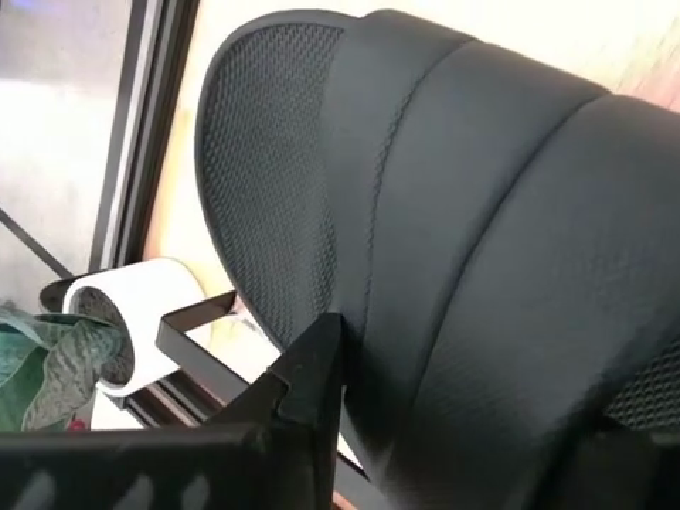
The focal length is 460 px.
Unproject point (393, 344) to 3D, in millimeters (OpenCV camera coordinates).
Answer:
(10, 17, 86)

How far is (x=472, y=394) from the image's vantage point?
0.074 meters

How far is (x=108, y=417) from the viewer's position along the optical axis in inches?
19.15

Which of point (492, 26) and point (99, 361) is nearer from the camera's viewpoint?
point (492, 26)

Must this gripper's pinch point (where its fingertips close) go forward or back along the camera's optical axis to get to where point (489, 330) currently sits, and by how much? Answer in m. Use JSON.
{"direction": "back", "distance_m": 0.038}

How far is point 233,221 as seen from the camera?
0.115 m

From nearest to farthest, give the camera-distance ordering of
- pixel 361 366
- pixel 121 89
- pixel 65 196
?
pixel 361 366, pixel 121 89, pixel 65 196

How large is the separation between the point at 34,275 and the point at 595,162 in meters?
2.612

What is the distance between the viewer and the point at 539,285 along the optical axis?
0.066 metres

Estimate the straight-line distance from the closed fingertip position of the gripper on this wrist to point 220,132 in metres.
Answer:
0.063

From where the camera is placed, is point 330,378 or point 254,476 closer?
point 254,476

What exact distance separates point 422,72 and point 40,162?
2341 mm

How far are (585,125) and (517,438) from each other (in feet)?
0.150

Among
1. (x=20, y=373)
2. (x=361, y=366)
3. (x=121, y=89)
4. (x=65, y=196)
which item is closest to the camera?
(x=361, y=366)

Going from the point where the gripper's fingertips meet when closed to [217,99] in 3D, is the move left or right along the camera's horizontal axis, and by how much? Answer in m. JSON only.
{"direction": "left", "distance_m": 0.040}

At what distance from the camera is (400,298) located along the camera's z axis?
8.3cm

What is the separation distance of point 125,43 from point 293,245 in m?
1.798

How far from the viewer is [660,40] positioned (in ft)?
0.679

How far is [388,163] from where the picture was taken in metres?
0.081

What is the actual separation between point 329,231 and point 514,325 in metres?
0.044

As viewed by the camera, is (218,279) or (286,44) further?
(218,279)

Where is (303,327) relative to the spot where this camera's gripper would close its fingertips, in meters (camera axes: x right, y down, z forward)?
(-0.020, -0.003, 0.000)

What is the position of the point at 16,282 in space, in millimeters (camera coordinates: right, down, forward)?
(-1637, 140, 2304)

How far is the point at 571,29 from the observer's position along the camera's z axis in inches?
8.79

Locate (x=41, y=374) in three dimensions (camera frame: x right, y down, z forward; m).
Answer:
(-0.184, 0.074, 0.280)

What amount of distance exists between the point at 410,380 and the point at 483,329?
0.065 ft

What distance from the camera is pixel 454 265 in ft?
0.243
